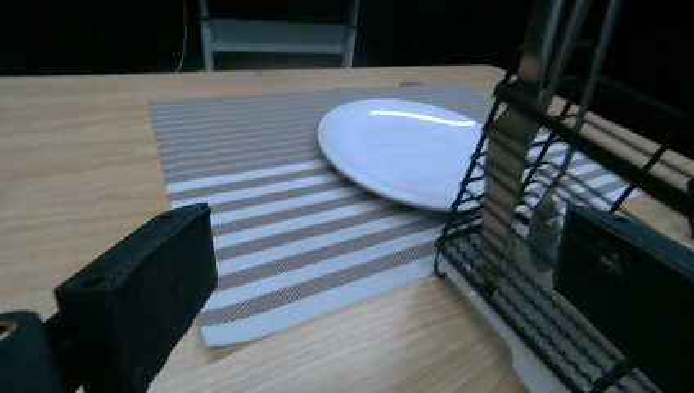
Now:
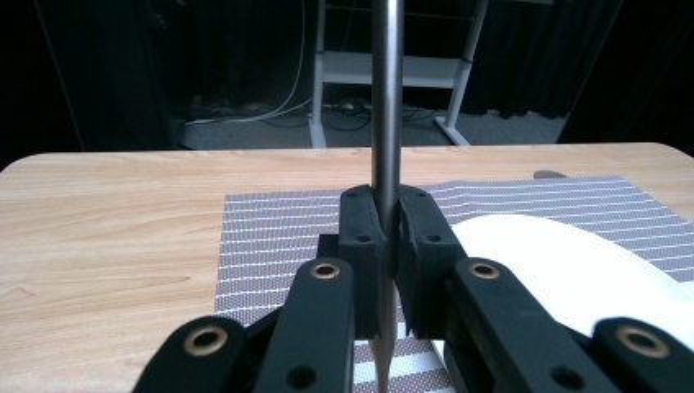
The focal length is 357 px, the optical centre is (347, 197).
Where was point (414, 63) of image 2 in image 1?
[303, 28]
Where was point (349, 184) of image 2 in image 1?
[257, 93]
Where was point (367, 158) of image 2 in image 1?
[268, 76]
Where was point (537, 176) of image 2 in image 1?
[402, 84]
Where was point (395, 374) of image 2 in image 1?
[306, 185]
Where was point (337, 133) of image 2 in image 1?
hidden
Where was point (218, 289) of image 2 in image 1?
[160, 154]
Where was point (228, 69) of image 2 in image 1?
[101, 41]
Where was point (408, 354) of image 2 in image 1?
[316, 175]
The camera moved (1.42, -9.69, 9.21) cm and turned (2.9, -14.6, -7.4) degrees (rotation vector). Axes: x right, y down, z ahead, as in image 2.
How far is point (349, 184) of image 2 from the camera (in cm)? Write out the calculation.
In image 1: (257, 93)
Lens distortion: small
Corrected for the turn = (257, 93) rotated by (-2.9, 14.6, 7.4) degrees = (362, 110)
Shift in y = 110 − 184 = -74 px
Pixels from centre = 110 − 197 = -87 px
Depth = (focal length × move down − pixels from centre × move ahead) ÷ shift = (357 × (-9.69) − (-87) × 9.21) ÷ (-74) = (-3459.33 − (-801.27)) ÷ (-74) = -2658.06 ÷ (-74) = 35.9 cm
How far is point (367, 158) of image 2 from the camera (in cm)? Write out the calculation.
In image 1: (268, 76)
Lens distortion: small
Corrected for the turn = (268, 76) rotated by (-2.9, 14.6, 7.4) degrees = (375, 95)
Shift in y = 95 − 158 = -63 px
Pixels from centre = 95 − 197 = -102 px
Depth = (focal length × move down − pixels from centre × move ahead) ÷ shift = (357 × (-9.69) − (-102) × 9.21) ÷ (-63) = (-3459.33 − (-939.42)) ÷ (-63) = -2519.91 ÷ (-63) = 40.0 cm
